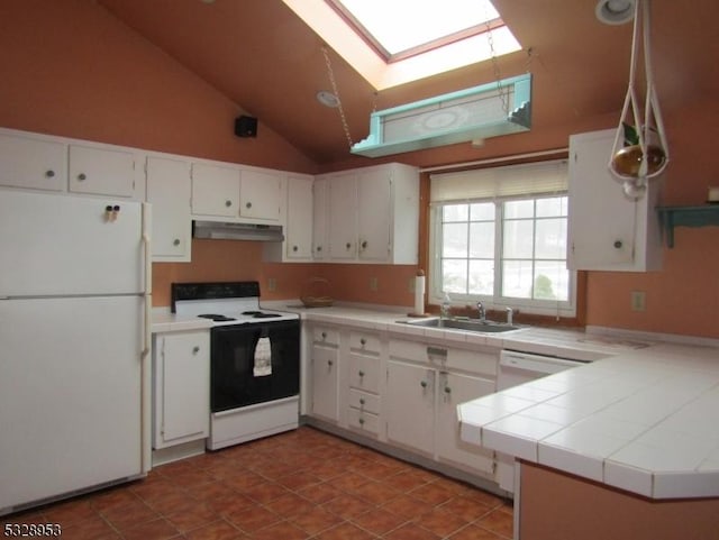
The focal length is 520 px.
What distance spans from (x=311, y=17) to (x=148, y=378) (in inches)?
94.5

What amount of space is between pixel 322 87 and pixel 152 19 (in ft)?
4.03

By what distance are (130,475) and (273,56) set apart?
9.20 ft

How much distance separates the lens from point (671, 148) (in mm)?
2803

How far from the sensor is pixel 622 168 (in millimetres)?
1716

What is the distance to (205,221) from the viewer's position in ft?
12.5

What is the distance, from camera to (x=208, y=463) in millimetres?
3402

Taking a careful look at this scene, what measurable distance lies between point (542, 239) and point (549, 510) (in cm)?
231

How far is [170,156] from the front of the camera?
11.9ft

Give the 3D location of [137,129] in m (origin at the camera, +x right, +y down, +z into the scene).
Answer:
(-1.59, -1.00, 3.73)

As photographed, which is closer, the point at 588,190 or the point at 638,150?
the point at 638,150

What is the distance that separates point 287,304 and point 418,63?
2304 millimetres

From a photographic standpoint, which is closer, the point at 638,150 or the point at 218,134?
the point at 638,150

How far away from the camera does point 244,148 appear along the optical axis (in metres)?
4.34

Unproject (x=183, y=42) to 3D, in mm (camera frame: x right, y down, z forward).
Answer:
(-1246, -1616, 3695)

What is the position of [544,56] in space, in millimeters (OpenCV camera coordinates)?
(995, -1149, 2809)

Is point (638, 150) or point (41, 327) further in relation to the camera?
point (41, 327)

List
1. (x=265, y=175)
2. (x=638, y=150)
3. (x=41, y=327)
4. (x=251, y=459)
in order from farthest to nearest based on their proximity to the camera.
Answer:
(x=265, y=175) > (x=251, y=459) > (x=41, y=327) > (x=638, y=150)

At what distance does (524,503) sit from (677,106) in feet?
7.60

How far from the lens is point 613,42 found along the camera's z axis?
8.34 ft

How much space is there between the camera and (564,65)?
2.81 m

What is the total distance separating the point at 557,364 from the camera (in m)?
2.60

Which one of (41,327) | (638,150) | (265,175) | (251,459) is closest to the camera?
(638,150)
